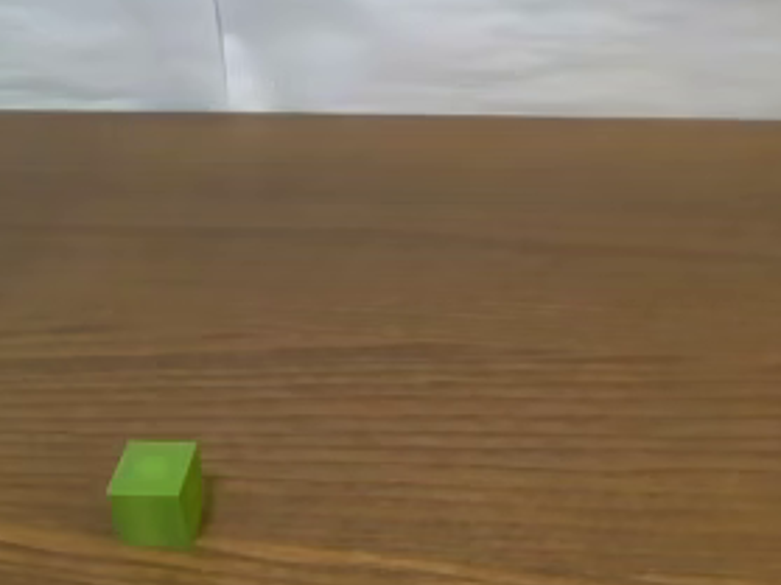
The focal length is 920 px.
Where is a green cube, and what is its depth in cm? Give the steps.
Location: (160, 485)
Opposite edges: (156, 443), (156, 547)
Size in the image = 547 - 443 = 104 px
True size: about 3.7 cm
Distance from the camera = focal length * true size / size in the image = 920 * 3.7 / 104 = 32.7 cm
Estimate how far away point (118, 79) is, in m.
0.677
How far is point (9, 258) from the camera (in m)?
0.512
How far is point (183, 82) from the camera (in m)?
0.668
